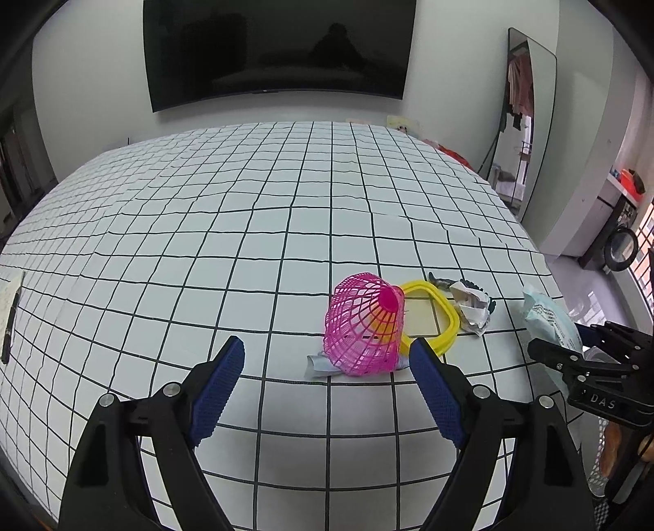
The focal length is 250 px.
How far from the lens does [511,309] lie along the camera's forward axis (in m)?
0.21

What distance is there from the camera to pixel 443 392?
0.07 metres

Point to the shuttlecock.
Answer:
(362, 327)

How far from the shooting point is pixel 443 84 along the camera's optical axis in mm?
951

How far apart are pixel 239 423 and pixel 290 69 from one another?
134.1 centimetres

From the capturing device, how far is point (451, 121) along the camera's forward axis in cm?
111.6

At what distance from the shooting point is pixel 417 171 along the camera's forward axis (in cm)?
38.6

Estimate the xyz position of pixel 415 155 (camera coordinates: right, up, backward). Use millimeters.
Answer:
(174, 234, -439)

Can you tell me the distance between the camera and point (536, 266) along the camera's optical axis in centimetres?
25.7

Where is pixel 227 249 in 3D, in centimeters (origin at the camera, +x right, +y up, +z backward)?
(-10.2, 2.5, -24.2)

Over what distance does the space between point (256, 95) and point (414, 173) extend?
114.0cm

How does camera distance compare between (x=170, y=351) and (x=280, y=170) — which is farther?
(x=280, y=170)

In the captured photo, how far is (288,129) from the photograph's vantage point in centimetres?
49.6

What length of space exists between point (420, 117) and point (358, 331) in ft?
4.68

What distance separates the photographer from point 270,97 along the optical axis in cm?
105.6

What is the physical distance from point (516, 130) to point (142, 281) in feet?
11.52

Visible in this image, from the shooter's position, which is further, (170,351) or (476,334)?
(476,334)

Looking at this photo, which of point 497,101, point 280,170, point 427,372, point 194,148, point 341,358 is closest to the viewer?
point 427,372
